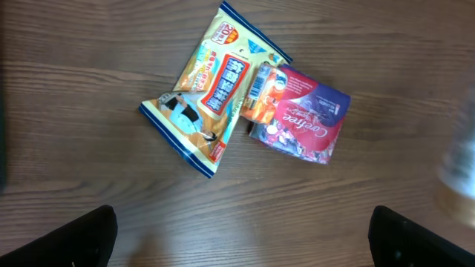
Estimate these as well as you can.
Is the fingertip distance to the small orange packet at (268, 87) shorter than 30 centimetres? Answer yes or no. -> Yes
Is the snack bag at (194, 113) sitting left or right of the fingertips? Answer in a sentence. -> Aligning the TCP with the snack bag at (194, 113) requires a shift to the left.
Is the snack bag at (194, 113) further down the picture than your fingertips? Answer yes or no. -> No.
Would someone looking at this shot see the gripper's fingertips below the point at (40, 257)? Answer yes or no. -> No.
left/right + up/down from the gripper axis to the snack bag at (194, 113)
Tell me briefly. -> Move 6.1 centimetres left and 5.0 centimetres down.
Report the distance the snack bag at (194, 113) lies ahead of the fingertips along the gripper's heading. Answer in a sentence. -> Ignoring sideways offset, the snack bag at (194, 113) is ahead of the fingertips along the gripper's pointing direction by 24.3 centimetres.
